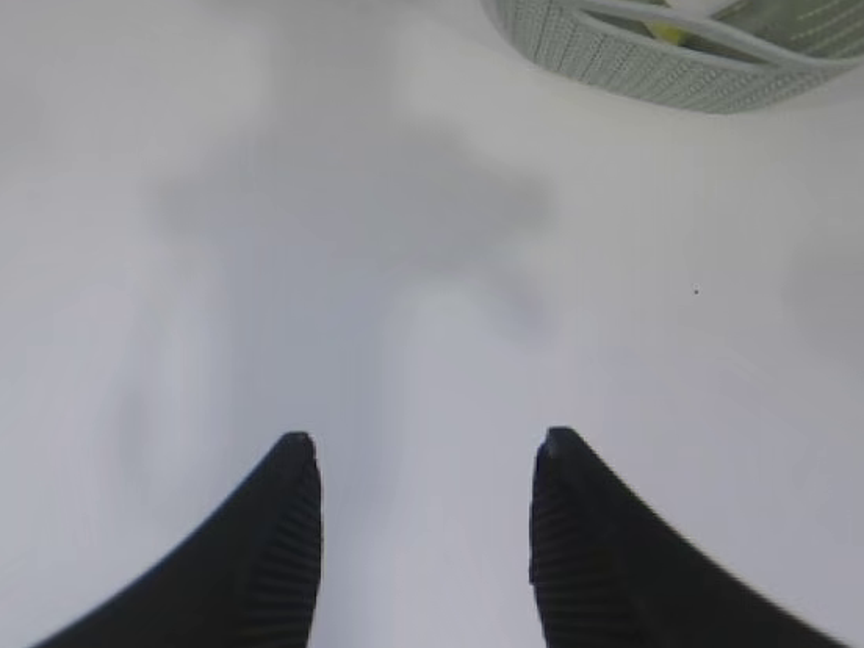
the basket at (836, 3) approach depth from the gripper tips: 224 mm.
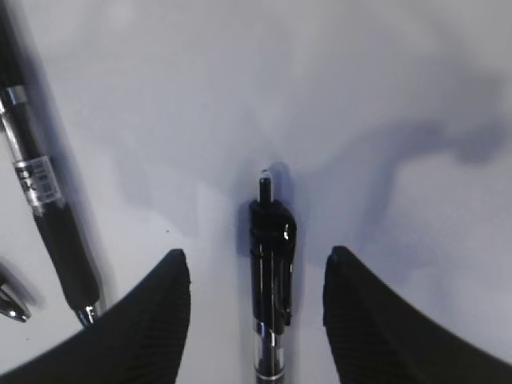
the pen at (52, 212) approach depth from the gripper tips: 20 mm.
